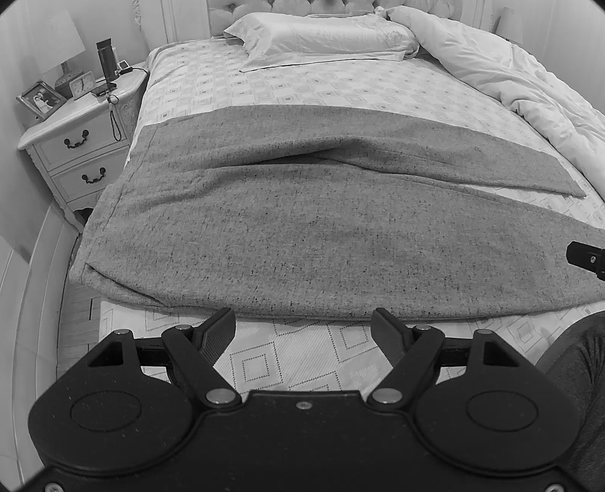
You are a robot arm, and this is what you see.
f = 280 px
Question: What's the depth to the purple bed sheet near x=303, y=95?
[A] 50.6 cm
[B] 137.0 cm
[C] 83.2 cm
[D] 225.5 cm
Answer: [A]

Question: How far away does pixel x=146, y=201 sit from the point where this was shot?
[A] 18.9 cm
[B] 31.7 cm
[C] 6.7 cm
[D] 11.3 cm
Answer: [B]

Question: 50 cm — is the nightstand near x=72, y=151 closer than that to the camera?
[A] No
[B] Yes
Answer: [A]

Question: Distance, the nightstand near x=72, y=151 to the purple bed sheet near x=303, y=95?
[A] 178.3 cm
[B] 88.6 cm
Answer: [B]

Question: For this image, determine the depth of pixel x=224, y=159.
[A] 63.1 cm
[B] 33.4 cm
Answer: [B]

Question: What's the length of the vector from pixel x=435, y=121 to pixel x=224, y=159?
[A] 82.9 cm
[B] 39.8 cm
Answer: [B]

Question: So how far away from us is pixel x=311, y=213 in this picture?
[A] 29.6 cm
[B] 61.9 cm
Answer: [A]

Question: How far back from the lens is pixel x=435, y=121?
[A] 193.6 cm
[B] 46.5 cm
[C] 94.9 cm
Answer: [B]

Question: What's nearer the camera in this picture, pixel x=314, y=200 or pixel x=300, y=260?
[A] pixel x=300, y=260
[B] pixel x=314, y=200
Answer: [A]

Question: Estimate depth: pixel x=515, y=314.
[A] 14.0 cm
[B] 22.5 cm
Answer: [B]

